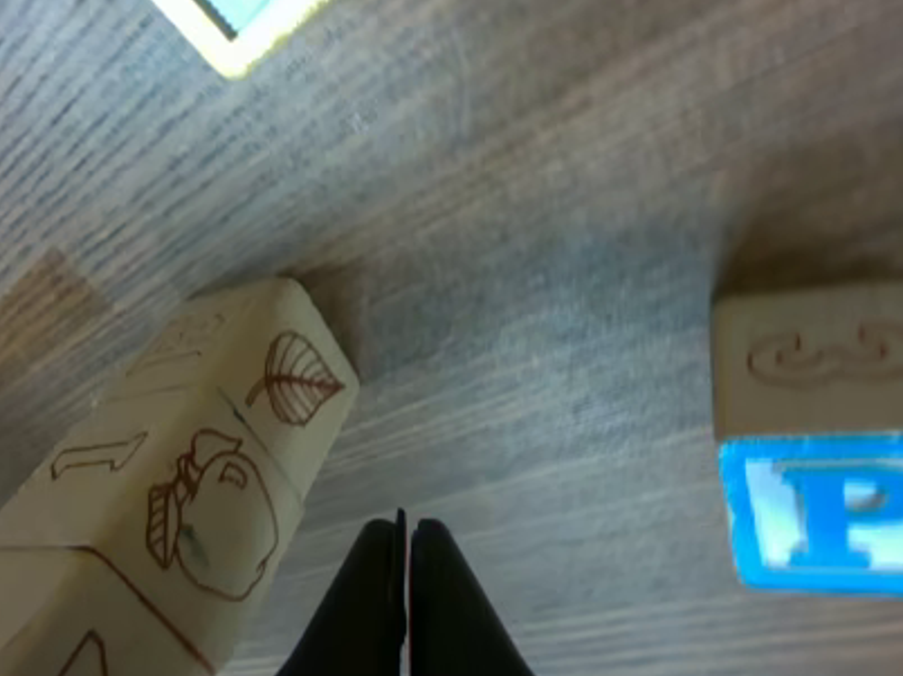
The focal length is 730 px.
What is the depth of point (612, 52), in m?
0.096
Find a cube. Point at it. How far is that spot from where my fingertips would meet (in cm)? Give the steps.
Where the fingertips would meet: pixel (404, 553), depth: about 9.5 cm
Cube: pixel (865, 452), depth: about 8.4 cm
Ahead = object depth - fingertip depth = 8.4 - 9.5 = -1.1 cm
Right of the fingertips: about 5.3 cm
Down from the fingertips: about -1.6 cm
Total distance = sqrt(ahead^2 + right^2 + down^2) = sqrt((-1.1)^2 + 5.3^2 + (-1.6)^2) = 5.6 cm
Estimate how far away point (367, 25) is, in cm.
10.4
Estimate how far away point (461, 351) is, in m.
0.134
